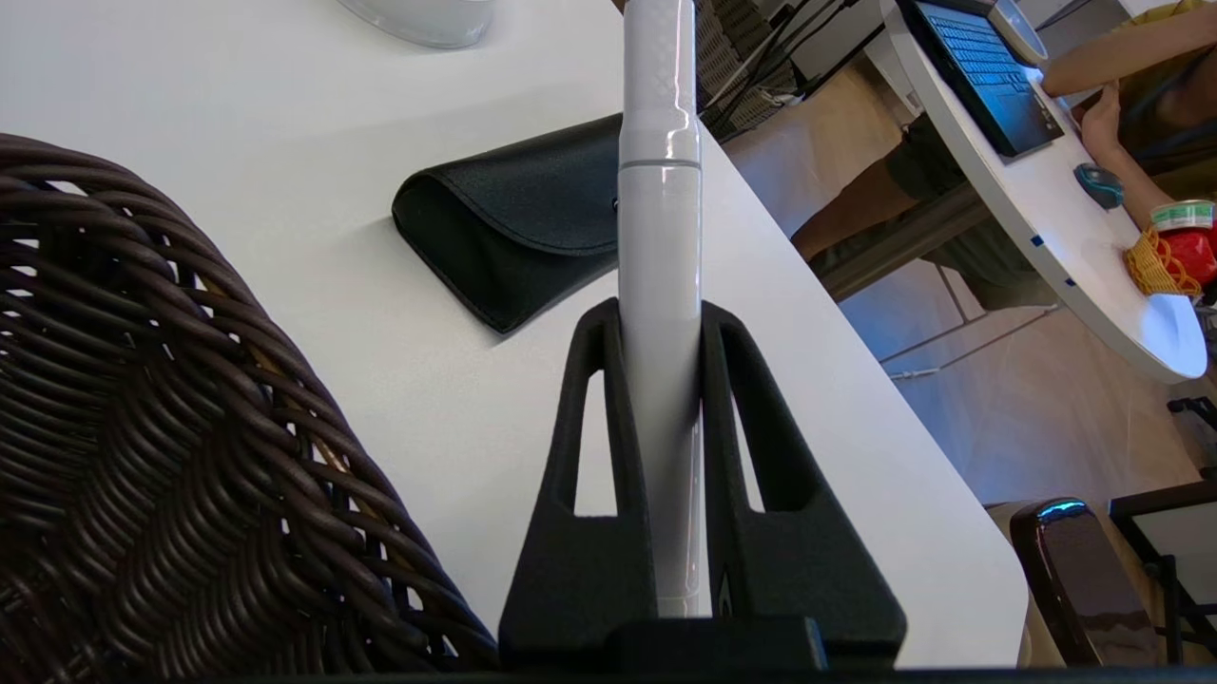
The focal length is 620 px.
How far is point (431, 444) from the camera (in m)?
0.229
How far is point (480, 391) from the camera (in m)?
0.251
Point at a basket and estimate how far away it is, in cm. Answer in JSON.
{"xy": [143, 380], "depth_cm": 12.3}
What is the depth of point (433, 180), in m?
0.242
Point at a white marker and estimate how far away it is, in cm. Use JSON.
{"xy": [659, 219], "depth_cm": 11.5}
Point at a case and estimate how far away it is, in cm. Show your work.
Pixel: (512, 229)
Edges: (501, 149), (547, 309)
Apparent size = sqrt((547 - 501)^2 + (309 - 149)^2) = 166 px
True size: about 7.3 cm
Depth = focal length * true size / apparent size = 620 * 7.3 / 166 = 27.3 cm
